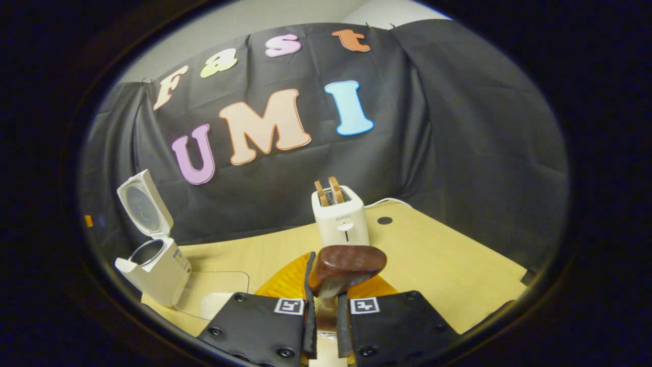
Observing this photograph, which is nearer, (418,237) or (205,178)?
(418,237)

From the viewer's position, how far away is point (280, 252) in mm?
484

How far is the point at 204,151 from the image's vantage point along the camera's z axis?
590 mm

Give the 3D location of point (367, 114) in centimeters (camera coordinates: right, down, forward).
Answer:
(19.1, -38.4, 66.5)

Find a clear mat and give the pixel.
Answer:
(214,293)

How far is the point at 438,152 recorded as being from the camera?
713 mm

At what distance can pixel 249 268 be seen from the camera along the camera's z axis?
1.338ft

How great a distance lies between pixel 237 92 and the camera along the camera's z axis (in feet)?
1.808

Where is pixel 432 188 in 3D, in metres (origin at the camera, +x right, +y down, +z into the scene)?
(0.577, 0.005, 0.744)

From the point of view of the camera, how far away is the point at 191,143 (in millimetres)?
567

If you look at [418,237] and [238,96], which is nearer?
[418,237]

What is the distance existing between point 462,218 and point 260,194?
1.050m

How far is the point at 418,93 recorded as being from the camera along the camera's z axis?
0.644 metres

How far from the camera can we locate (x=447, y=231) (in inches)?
14.91

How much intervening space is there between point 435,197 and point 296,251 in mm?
770

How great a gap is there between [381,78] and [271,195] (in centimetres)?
87.0

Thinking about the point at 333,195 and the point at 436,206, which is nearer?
the point at 333,195

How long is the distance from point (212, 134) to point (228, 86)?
28.4 cm
